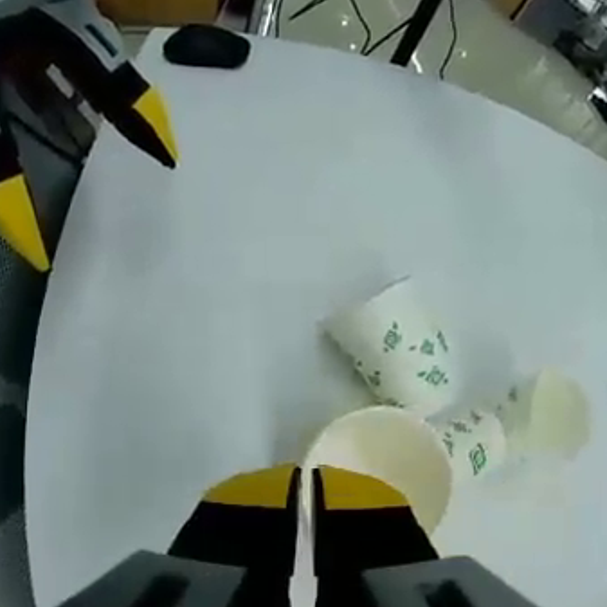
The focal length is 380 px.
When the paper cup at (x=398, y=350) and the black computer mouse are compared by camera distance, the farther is the black computer mouse.
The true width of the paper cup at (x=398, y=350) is 5.7 centimetres.
